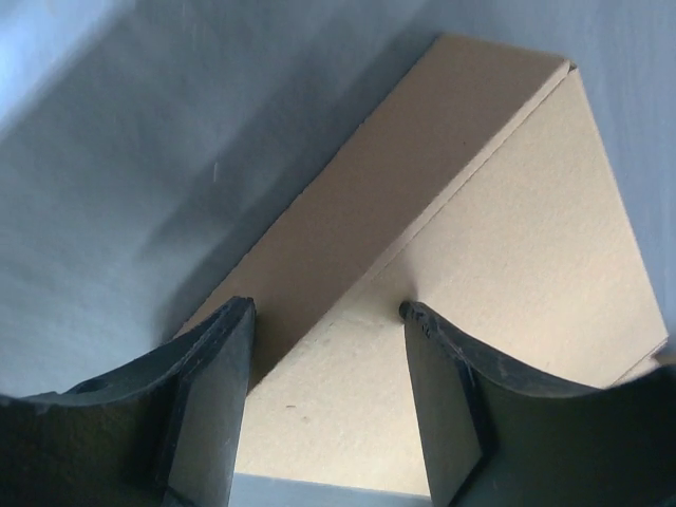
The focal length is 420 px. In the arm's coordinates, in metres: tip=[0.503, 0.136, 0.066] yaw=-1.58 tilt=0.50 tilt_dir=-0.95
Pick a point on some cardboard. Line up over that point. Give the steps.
Cardboard: at (470, 201)
Where the gripper would land: (329, 306)
Offset right in the image ≈ 0.043 m
Offset up in the image ≈ 0.039 m
Image right, in the arm's axes = (cos(yaw), sin(yaw)) = (cos(-1.58), sin(-1.58)) = (-0.009, -1.000)
Image up, in the arm's axes = (-sin(yaw), cos(yaw)) = (1.000, -0.009)
Move = offset right · image right + offset up · image up = 0.043 · (-0.009, -1.000) + 0.039 · (1.000, -0.009) = (0.039, -0.043) m
Goal = tip + move = (0.503, 0.136) + (0.039, -0.043) = (0.542, 0.093) m
Length of the move = √(0.039² + (-0.043)²) = 0.058 m
Lined up already (within 0.02 m)? 0.058 ≥ 0.02, so no
